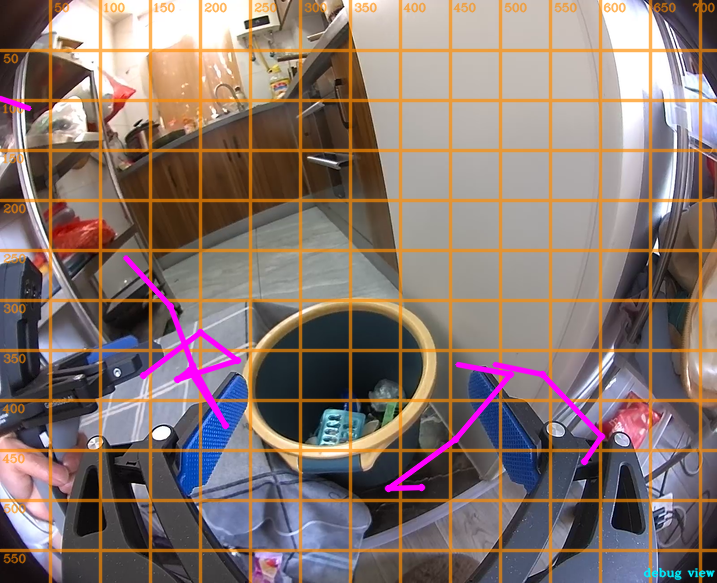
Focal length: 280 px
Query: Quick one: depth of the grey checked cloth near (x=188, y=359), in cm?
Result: Approximately 45.0 cm.
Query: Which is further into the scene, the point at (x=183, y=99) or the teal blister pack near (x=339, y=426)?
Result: The point at (x=183, y=99) is further away.
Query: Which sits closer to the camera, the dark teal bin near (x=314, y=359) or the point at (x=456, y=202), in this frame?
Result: Closer: the point at (x=456, y=202)
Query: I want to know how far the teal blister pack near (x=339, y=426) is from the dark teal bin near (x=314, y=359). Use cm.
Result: I'd say 12.1 cm.
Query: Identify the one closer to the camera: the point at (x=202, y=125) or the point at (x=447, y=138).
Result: That's the point at (x=447, y=138).
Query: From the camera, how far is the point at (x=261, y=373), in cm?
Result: Depth: 36.7 cm.
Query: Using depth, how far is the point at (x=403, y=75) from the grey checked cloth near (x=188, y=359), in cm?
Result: The distance is about 55.9 cm.
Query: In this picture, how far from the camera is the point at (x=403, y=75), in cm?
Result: Its depth is about 20.3 cm.
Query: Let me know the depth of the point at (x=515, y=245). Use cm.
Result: It's 18.3 cm away.
